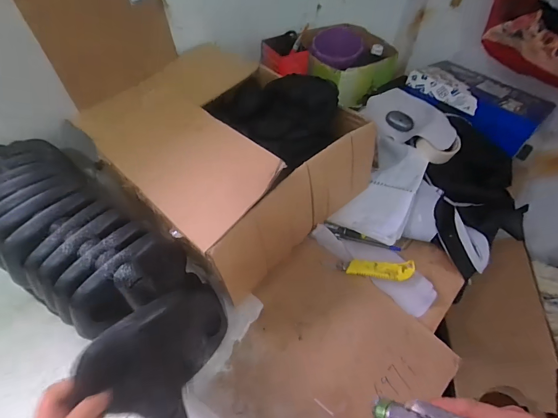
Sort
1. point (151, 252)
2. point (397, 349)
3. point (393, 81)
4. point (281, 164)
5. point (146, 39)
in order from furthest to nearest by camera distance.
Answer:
point (393, 81) → point (146, 39) → point (397, 349) → point (281, 164) → point (151, 252)

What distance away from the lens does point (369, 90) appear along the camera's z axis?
1015 mm

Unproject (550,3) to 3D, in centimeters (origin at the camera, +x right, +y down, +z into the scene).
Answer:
(59.9, -45.4, 74.3)

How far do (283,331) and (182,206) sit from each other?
28.6 cm

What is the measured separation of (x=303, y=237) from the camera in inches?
28.59

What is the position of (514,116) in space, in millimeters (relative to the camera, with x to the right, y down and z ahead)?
(656, -256, 937)

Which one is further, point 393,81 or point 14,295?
point 393,81

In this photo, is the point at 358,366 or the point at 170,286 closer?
the point at 170,286

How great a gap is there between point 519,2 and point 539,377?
94.4 cm

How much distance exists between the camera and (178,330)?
17.52 inches

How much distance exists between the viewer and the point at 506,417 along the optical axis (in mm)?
262

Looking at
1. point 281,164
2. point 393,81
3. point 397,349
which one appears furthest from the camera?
point 393,81

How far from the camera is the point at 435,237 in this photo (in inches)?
29.22

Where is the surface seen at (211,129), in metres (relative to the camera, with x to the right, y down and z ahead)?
(-0.128, -0.151, 0.638)

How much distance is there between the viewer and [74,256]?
0.43 m

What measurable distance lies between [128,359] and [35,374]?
322mm

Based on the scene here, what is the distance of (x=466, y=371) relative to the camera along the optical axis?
1001 millimetres

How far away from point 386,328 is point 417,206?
0.970 ft

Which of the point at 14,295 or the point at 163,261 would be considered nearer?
the point at 163,261

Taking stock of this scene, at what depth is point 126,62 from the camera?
708mm

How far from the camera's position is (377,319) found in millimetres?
633

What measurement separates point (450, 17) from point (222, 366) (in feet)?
4.00

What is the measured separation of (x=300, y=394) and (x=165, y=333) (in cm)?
26.5
